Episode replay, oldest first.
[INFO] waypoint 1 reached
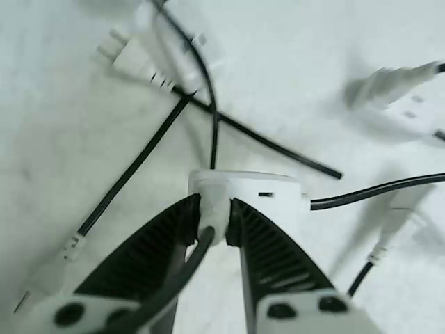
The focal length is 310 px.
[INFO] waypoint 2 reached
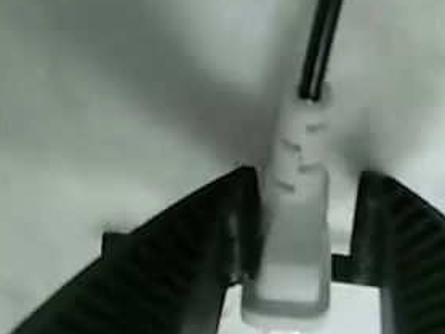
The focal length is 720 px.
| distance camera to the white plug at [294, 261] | 122 millimetres |
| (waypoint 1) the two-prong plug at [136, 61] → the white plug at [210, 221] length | 128 millimetres |
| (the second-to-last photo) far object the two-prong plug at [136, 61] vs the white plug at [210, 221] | The two-prong plug |
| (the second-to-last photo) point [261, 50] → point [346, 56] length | 59 millimetres |
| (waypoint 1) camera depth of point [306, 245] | 202 millimetres |
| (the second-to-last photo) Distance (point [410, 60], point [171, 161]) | 179 millimetres |
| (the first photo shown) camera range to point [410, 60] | 220 millimetres |
